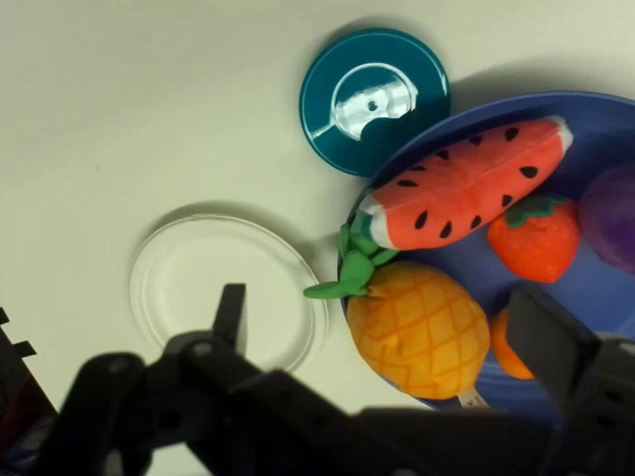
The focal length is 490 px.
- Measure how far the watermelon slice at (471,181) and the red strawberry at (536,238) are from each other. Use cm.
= 5.6
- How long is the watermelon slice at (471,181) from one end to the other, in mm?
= 131
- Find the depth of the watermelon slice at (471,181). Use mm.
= 280
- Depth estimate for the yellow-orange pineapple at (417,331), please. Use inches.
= 11.9
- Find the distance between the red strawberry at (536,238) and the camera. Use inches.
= 11.5
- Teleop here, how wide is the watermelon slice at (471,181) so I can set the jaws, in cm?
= 5.3
